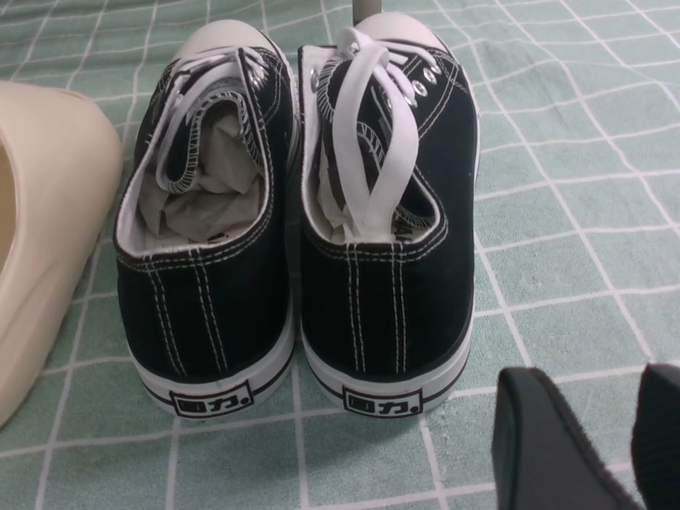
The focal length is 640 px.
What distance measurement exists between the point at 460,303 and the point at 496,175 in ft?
0.53

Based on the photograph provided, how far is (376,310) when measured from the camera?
0.698 feet

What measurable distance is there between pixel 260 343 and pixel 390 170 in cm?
8.1

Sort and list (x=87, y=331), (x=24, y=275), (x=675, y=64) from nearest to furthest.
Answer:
(x=24, y=275) → (x=87, y=331) → (x=675, y=64)

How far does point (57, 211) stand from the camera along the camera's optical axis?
10.68 inches

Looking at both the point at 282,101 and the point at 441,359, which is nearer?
the point at 441,359

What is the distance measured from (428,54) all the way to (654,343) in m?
0.15

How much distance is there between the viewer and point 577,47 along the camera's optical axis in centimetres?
46.7

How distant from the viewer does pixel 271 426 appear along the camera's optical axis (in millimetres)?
254

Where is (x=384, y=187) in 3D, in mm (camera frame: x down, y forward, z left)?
(-22, 208, -14)

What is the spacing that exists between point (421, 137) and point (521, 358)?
0.11 metres

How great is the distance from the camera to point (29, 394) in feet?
0.90

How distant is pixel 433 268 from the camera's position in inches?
8.14

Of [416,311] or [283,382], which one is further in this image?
[283,382]

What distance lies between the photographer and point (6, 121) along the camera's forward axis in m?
0.25

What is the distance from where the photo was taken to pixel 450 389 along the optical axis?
248 mm

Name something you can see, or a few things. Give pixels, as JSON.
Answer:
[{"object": "black sneakers", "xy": [298, 234]}]

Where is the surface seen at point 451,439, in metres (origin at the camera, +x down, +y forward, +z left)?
(0.070, 0.244, -0.042)
